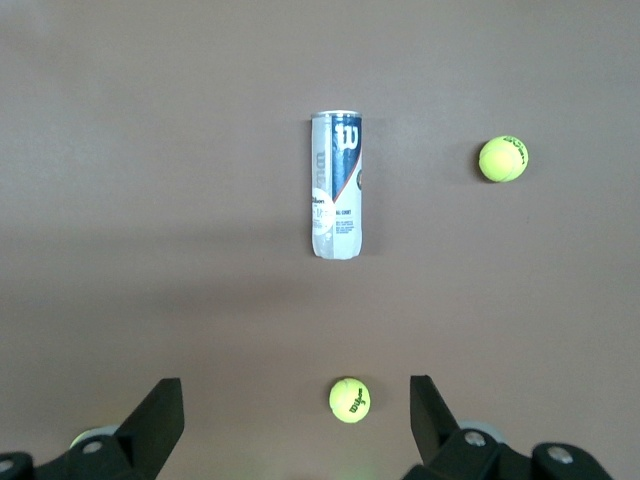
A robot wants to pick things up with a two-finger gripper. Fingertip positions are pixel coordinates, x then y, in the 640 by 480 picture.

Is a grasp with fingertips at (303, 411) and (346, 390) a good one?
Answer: No

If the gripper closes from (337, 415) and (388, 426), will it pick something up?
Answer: No

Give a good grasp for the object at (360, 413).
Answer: [[323, 399], [374, 395]]

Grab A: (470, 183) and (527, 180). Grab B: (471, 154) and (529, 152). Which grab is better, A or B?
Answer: B

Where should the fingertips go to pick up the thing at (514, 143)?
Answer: [[500, 130], [500, 187]]

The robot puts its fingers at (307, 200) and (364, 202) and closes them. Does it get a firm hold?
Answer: Yes

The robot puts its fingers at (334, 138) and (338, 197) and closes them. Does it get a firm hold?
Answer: No

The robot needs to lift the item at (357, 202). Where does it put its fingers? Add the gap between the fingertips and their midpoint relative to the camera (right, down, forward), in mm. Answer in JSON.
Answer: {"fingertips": [[306, 187], [366, 186]], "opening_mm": 90, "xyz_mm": [21, -81, 577]}

